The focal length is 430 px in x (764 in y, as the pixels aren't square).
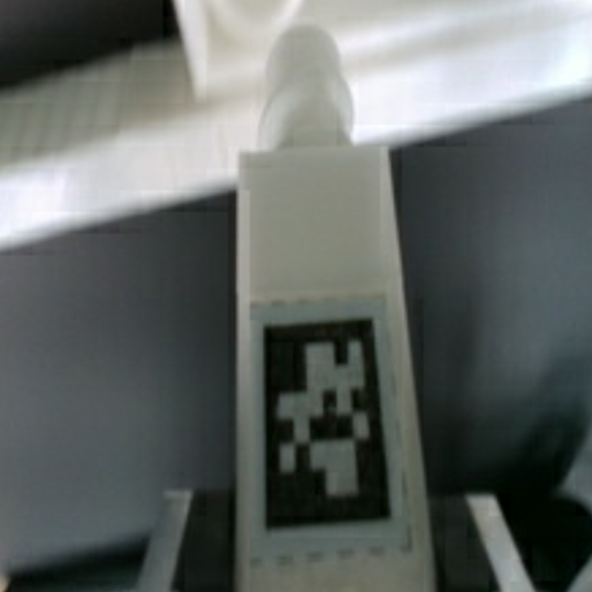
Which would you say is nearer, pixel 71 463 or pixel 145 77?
pixel 145 77

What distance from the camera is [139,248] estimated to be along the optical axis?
22.8 centimetres

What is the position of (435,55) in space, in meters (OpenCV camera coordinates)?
(0.048, -0.047, 0.148)

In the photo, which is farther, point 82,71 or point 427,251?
point 427,251

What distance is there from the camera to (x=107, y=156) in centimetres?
16.0

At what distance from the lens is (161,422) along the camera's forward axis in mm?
316

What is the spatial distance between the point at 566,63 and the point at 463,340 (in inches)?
6.09

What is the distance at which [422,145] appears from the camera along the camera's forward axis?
0.207 m

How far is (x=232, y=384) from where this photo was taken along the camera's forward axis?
298 millimetres

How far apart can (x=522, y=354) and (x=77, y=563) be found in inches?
16.71

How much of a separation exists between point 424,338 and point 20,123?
234mm

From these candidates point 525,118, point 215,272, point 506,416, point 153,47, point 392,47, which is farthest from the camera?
point 506,416

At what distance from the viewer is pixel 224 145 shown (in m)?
0.161

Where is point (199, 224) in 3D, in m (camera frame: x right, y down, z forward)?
(-0.050, -0.021, 0.223)

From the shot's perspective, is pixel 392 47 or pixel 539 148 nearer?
pixel 392 47

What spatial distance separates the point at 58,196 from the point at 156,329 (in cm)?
10.1

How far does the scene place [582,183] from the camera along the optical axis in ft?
0.745

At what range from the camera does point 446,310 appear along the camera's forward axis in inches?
10.79

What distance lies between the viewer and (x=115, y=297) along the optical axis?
246 mm

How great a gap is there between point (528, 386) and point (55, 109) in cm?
32.4

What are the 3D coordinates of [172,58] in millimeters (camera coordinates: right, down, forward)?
(-49, -53, 169)

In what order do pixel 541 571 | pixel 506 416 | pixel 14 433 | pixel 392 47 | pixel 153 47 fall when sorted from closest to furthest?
pixel 392 47 → pixel 153 47 → pixel 14 433 → pixel 506 416 → pixel 541 571

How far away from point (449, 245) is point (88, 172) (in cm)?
18.5
